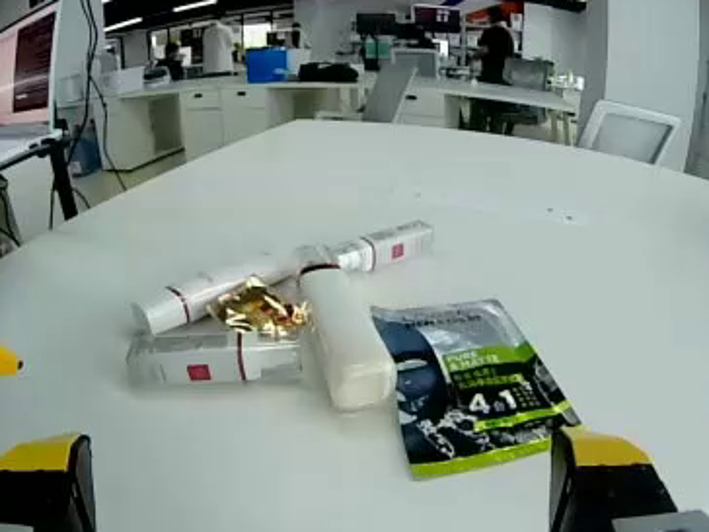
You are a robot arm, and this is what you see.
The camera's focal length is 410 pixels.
[request] Give your best guess for how wide the white tube near <359, 371> is.
(a) 1.5 inches (b) 0.7 inches (c) 1.0 inches
[reply] (a)
[request] From this vantage point, how far off is the white tube near <359, 371>?
(a) 9.2 inches (b) 4.9 inches
[reply] (a)
